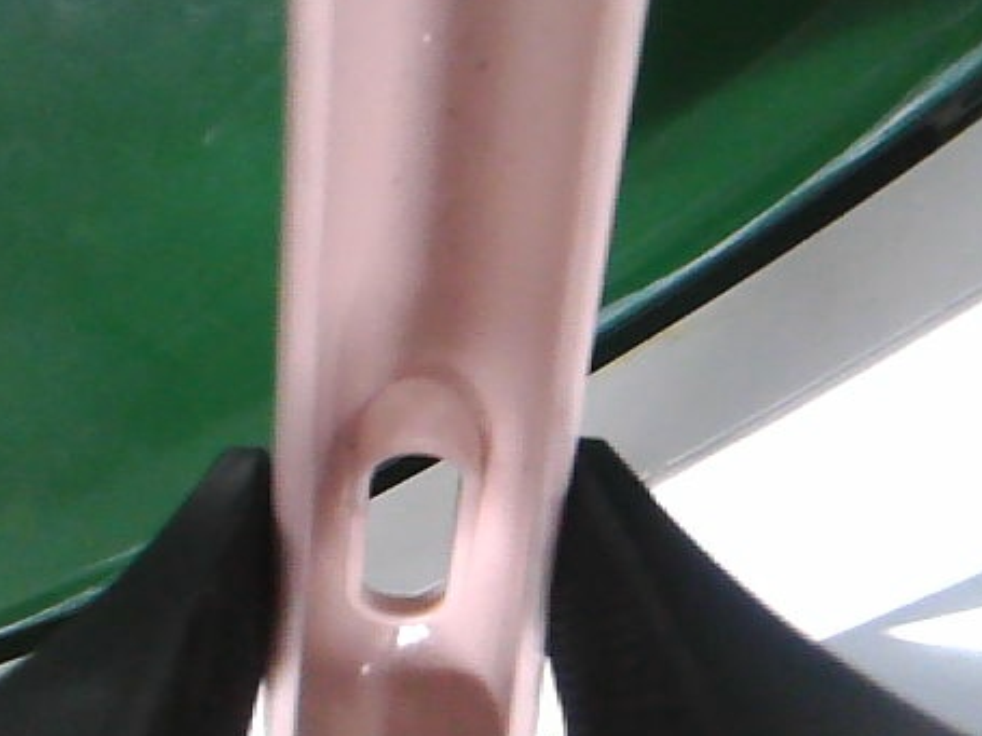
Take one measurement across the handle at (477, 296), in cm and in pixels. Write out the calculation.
Actual size ≈ 3.2 cm
Opposite edges: (284, 291), (597, 300)
Size in the image = √((597 − 284)² + (300 − 291)²) = 313 px
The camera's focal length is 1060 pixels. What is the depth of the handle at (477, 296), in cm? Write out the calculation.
Depth = focal length × actual size ÷ size in the image = 1060 × 3.2 ÷ 313 = 10.8 cm
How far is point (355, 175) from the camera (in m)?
0.108
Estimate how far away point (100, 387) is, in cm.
22.5
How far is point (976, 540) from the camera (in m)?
0.180
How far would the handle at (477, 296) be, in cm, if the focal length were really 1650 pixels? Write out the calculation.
Depth = focal length × actual size ÷ size in the image = 1650 × 3.2 ÷ 313 = 16.9 cm
